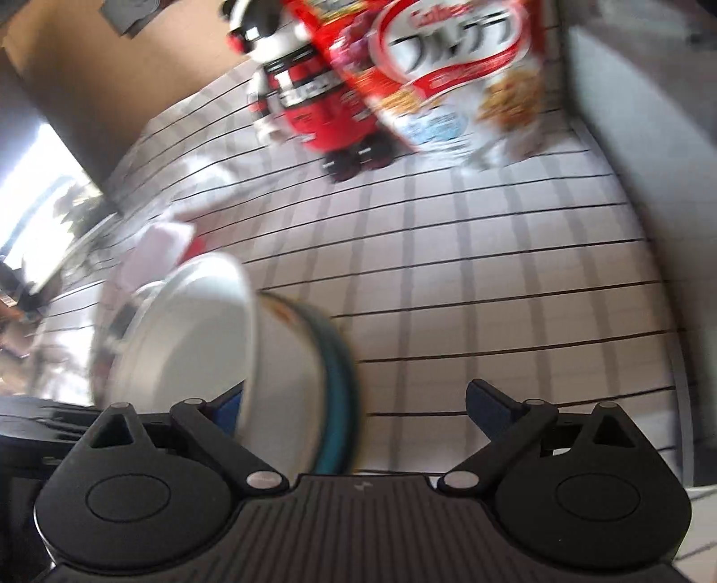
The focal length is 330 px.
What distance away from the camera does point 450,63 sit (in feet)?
0.70

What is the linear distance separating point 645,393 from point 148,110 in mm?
663

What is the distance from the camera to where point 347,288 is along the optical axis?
276 mm

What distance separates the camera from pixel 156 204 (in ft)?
1.58

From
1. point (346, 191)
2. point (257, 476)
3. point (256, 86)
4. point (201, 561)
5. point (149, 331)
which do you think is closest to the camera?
point (201, 561)

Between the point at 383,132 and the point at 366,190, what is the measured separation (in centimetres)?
6.9

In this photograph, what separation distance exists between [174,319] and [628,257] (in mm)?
295

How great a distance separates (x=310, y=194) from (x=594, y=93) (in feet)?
1.05

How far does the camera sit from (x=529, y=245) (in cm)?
23.0

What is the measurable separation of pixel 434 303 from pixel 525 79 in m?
0.21

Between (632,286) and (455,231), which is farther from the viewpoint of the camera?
(455,231)

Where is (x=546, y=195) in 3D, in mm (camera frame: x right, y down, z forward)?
(155, -90, 246)

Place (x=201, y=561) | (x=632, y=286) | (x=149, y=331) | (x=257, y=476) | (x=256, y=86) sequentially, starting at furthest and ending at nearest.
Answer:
(x=256, y=86) → (x=632, y=286) → (x=149, y=331) → (x=257, y=476) → (x=201, y=561)

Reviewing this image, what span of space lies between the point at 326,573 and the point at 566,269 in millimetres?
236

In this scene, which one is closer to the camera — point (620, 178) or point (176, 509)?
point (176, 509)

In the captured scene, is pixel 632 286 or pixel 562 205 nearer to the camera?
pixel 632 286

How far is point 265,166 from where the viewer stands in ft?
1.32

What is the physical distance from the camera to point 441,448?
18.4cm

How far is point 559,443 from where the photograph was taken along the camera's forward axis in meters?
0.07

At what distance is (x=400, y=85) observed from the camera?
23.3cm

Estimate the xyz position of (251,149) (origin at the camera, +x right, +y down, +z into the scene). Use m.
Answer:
(-0.150, -0.202, 0.395)

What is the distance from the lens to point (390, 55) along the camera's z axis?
0.701ft

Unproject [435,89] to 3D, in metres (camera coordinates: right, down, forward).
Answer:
(0.058, -0.172, 0.228)
